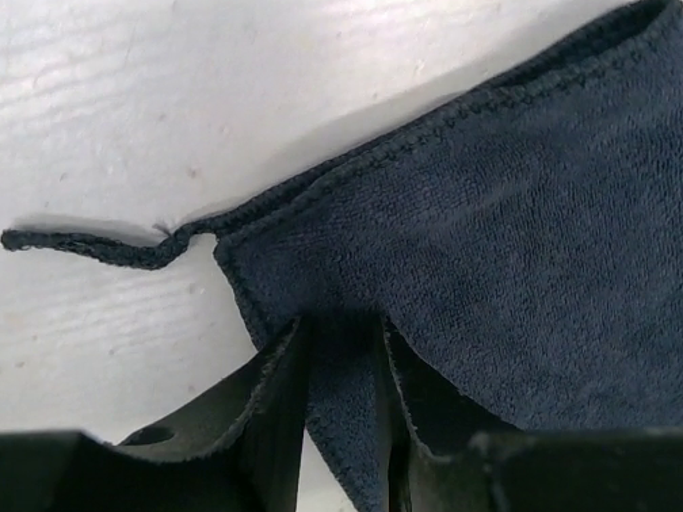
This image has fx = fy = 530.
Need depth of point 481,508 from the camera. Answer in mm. 40 mm.
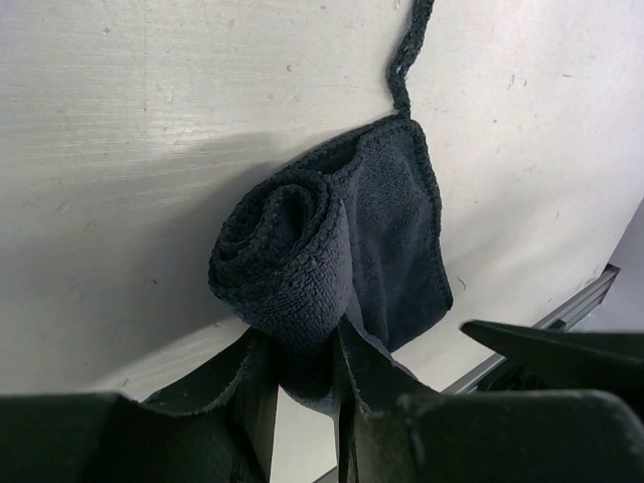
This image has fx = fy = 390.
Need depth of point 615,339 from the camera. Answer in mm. 169 mm.
